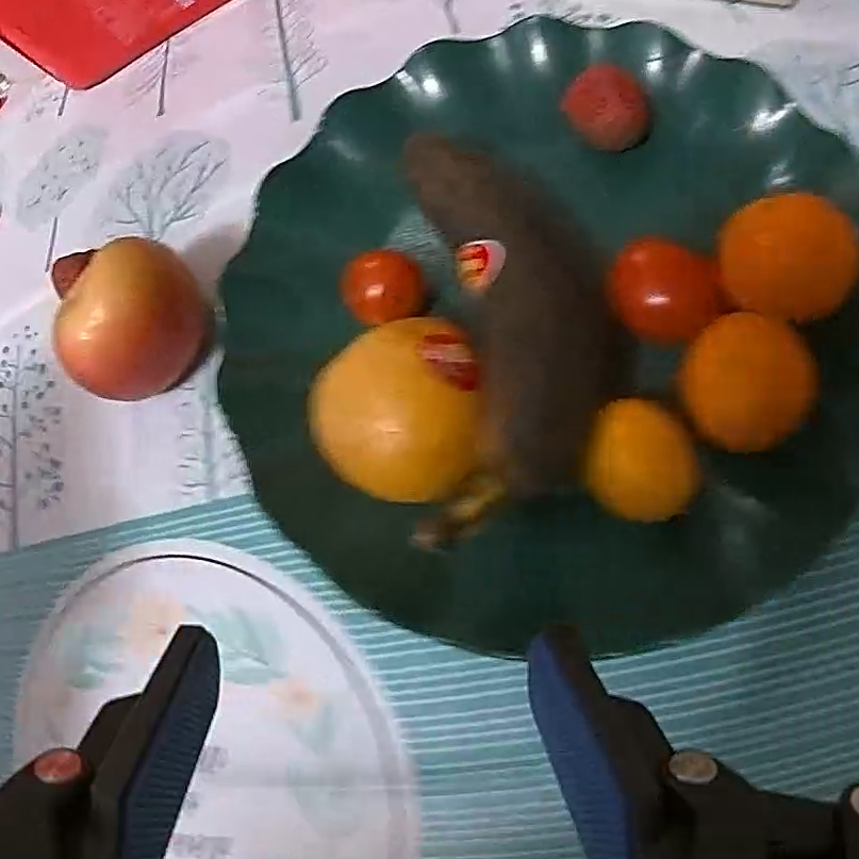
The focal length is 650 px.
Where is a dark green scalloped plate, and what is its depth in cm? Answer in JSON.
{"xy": [743, 130], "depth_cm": 18.7}
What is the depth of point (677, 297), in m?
0.170
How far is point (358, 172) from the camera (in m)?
0.246
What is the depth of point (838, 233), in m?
0.144
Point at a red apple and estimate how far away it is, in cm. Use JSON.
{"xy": [131, 331], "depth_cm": 22.8}
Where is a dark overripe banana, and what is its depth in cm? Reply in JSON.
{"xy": [519, 267], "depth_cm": 17.8}
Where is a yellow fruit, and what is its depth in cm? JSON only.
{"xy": [393, 406], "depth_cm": 17.7}
